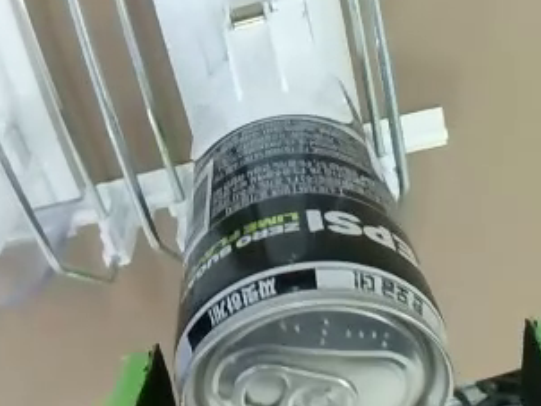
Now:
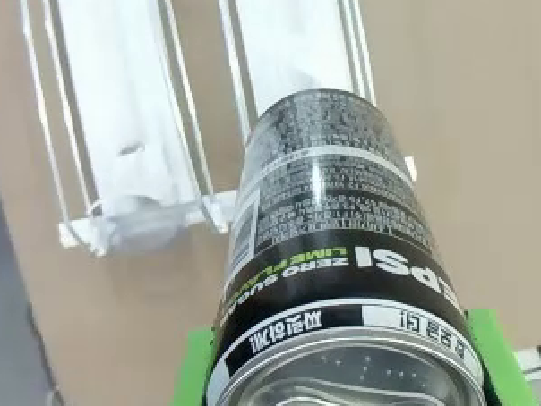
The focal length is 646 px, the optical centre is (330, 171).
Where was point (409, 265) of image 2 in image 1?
moved
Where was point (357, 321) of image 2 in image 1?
moved
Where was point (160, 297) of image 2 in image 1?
[60, 323]
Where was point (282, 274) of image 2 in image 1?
moved
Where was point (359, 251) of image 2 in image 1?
moved
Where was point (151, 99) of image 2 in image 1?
out of view
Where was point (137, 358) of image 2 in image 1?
[47, 393]
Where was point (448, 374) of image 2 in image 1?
moved
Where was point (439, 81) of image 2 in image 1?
out of view
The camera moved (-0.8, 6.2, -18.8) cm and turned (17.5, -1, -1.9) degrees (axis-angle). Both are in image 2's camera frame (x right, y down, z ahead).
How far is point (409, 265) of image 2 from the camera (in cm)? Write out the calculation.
Match in image 1: it moved, so can't triangulate
Depth ~ 13.0 cm
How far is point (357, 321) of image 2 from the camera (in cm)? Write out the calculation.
Match in image 1: it moved, so can't triangulate
Depth ~ 11.1 cm
